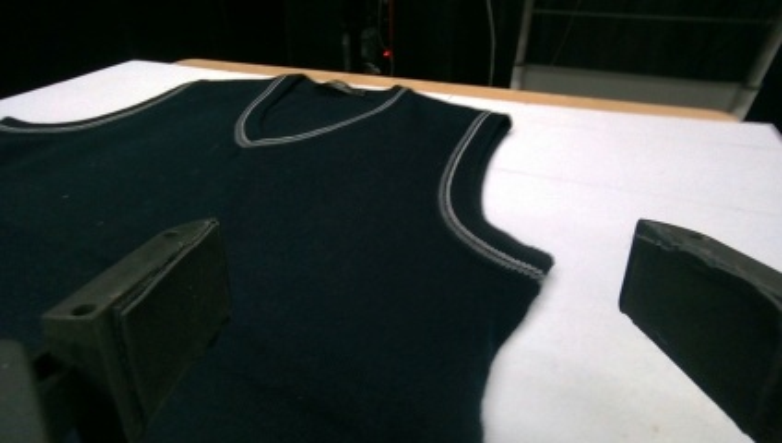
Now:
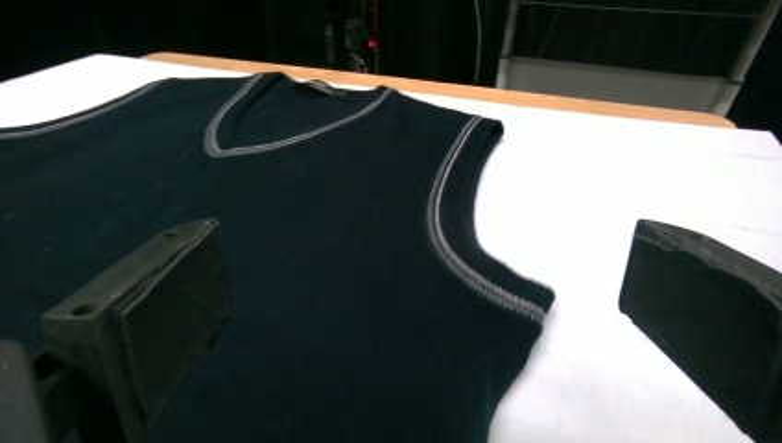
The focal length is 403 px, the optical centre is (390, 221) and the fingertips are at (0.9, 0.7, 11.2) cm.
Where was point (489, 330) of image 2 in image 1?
[492, 287]
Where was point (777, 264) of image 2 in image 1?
[772, 250]
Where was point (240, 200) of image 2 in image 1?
[268, 182]
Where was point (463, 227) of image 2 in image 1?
[472, 205]
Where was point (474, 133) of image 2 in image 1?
[484, 126]
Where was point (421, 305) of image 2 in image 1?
[432, 267]
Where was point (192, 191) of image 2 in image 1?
[225, 175]
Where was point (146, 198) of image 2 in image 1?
[184, 181]
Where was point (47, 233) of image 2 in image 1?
[99, 209]
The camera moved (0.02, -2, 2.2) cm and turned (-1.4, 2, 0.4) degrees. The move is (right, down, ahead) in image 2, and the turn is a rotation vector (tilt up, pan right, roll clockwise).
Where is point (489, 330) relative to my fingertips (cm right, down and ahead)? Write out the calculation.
Match in image 1: (492, 287)
Lens distortion: small
Without the rotation = (492, 287) rotated by (1.4, -2, -0.4) degrees = (477, 276)
Disparity in y = 276 - 330 = -54 px
Pixels from centre = 276 - 221 = 55 px
Depth = (focal length * move down - pixels from centre * move ahead) / disparity = (403 * (-2) - 55 * 2.2) / (-54) = (-806 - 121) / (-54) = -927 / (-54) = 17.2 cm
Right of the camera = (x - centre x) * depth / focal length = (489 - 390) * 17.2 / 403 = 4.2 cm
Down from the camera = (y - centre y) * depth / focal length = (330 - 221) * 17.2 / 403 = 4.7 cm
Offset = (right, down, depth) - fingertips = (4.2, 4.7, 17.2) - (0.9, 0.7, 11.2) = (3.3, 4.0, 6.0) cm
Between the fingers? no
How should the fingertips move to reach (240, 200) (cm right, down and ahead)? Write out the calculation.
Match in image 1: (268, 182)
Lens distortion: small
Without the rotation = (268, 182) rotated by (1.4, -2, -0.4) degrees = (252, 172)
Disparity in y = 172 - 200 = -28 px
Pixels from centre = 172 - 221 = -49 px
Depth = (focal length * move down - pixels from centre * move ahead) / disparity = (403 * (-2) - (-49) * 2.2) / (-28) = (-806 - (-107.8)) / (-28) = -698.2 / (-28) = 24.9 cm
Right of the camera = (x - centre x) * depth / focal length = (240 - 390) * 24.9 / 403 = -9.3 cm
Down from the camera = (y - centre y) * depth / focal length = (200 - 221) * 24.9 / 403 = -1.3 cm
Offset = (right, down, depth) - fingertips = (-9.3, -1.3, 24.9) - (0.9, 0.7, 11.2) = (-10.2, -2.0, 13.7) cm
Between the fingers? no
